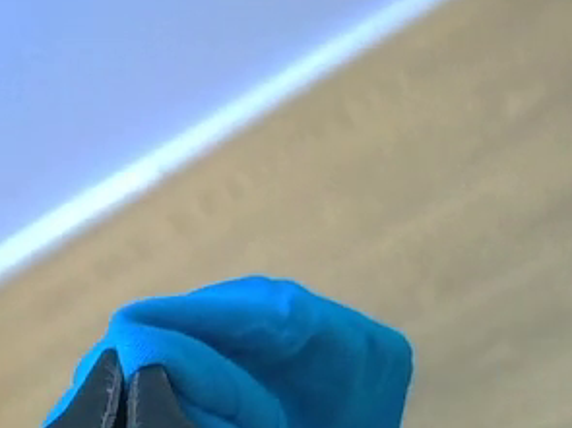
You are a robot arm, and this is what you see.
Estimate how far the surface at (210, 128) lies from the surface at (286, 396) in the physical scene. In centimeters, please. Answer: 55.7 centimeters
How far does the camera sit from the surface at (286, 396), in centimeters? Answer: 18.5 centimeters
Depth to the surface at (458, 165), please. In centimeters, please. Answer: 58.7 centimeters
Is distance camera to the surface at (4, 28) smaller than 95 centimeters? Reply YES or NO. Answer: YES
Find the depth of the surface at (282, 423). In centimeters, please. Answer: 17.8 centimeters
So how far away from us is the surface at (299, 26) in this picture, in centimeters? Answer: 67.8 centimeters
